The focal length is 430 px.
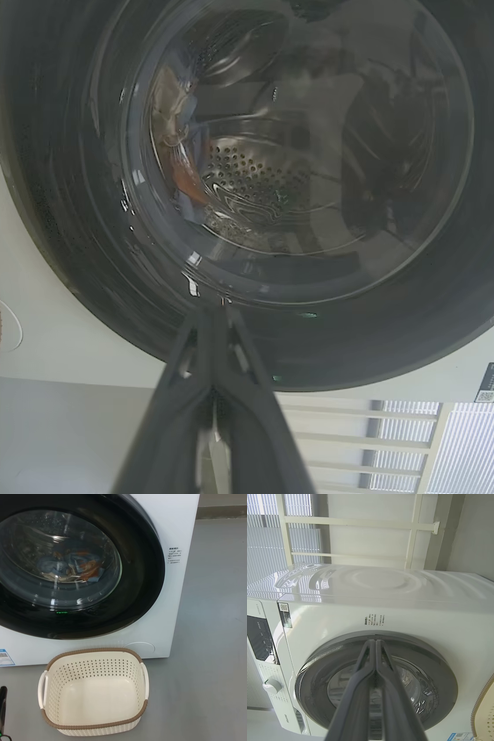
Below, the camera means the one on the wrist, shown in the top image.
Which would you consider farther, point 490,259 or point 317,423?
point 317,423

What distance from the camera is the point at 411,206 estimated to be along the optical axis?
1.264 ft

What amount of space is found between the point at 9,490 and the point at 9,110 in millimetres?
626

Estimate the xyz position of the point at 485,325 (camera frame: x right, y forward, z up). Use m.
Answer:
(0.210, 0.384, -0.069)

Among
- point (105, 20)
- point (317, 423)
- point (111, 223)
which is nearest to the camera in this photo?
point (105, 20)

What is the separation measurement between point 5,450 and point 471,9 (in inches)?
31.91

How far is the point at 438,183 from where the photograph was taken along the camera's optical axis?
0.37 metres

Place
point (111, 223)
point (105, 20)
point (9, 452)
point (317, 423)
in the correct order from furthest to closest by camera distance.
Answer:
point (317, 423)
point (9, 452)
point (111, 223)
point (105, 20)

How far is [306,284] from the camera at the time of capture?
1.442 feet

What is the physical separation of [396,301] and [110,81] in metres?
0.32

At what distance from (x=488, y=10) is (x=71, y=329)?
497mm

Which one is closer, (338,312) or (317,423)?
(338,312)

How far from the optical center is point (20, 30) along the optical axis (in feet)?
1.00

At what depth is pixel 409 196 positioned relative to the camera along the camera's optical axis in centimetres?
38.4

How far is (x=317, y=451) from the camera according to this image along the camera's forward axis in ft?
5.93

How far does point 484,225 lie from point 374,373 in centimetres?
16.9

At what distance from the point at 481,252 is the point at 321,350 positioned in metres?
0.17

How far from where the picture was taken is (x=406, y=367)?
1.362 feet

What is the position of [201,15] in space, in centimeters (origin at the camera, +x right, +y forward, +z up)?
(-3.6, 33.6, 18.5)

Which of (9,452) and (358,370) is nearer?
(358,370)

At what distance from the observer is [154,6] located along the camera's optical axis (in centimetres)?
31.9

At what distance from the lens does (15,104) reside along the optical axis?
1.094 ft

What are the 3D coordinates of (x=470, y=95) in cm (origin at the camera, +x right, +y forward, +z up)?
(17.0, 32.8, 11.5)
